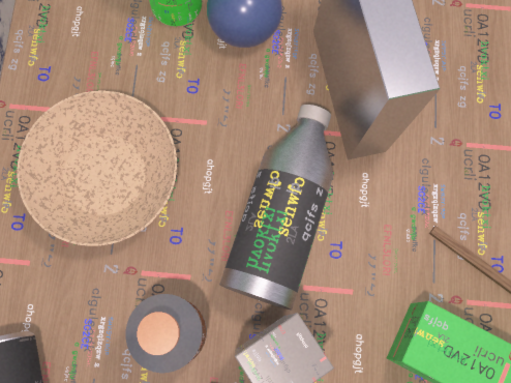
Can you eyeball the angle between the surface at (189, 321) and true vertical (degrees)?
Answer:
33
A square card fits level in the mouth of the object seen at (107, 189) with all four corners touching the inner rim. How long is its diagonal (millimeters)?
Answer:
142
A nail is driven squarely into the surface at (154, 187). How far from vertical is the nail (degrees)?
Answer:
45
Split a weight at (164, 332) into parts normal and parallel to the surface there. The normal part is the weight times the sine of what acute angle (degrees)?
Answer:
90
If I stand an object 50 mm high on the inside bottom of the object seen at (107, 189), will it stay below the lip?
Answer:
No.
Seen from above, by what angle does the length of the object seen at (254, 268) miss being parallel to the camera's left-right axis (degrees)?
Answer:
72
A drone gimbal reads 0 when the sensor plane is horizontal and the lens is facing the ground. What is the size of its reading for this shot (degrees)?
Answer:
12
